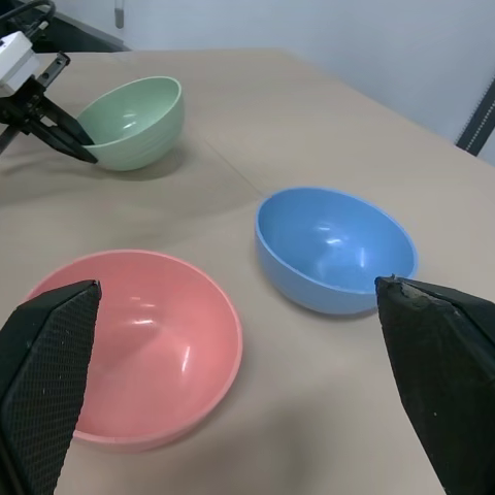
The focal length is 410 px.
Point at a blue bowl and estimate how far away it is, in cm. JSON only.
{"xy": [326, 242], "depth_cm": 37.2}
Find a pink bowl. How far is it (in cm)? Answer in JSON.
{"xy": [168, 337], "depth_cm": 28.4}
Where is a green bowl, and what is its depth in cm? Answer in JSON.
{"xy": [131, 119], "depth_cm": 46.4}
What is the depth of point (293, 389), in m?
0.274
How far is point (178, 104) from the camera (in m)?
0.404
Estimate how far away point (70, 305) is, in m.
0.083
